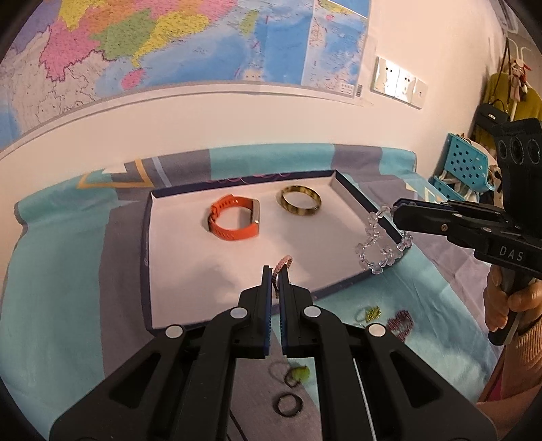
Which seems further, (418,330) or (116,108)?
(116,108)

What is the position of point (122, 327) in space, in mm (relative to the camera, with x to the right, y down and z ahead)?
(-139, 100, 139)

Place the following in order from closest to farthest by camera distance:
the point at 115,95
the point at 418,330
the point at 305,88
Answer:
the point at 418,330, the point at 115,95, the point at 305,88

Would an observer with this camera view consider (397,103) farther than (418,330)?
Yes

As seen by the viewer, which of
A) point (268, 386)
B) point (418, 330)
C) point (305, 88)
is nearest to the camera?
point (268, 386)

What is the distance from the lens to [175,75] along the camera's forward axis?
0.738 feet

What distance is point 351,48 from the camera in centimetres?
27.8

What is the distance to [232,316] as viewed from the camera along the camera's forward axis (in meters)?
0.08

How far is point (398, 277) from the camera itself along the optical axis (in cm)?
22.3

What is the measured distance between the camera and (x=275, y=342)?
16.0cm

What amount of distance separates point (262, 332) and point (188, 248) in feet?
0.56

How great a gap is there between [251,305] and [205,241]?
0.516 ft

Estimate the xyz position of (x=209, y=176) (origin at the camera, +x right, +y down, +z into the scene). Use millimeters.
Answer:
(-102, -73, 331)

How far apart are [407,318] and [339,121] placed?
1.246 feet

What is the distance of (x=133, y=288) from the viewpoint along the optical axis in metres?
0.17

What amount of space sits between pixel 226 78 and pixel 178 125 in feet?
0.34

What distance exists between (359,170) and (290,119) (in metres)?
0.22

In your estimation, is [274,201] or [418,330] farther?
[274,201]

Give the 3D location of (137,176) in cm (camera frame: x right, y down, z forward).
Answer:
(-21.0, -6.8, 27.5)

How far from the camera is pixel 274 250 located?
23.5 cm

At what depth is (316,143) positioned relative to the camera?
0.40m

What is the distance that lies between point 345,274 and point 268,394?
5.94 inches

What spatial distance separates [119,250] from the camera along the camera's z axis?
0.20 meters
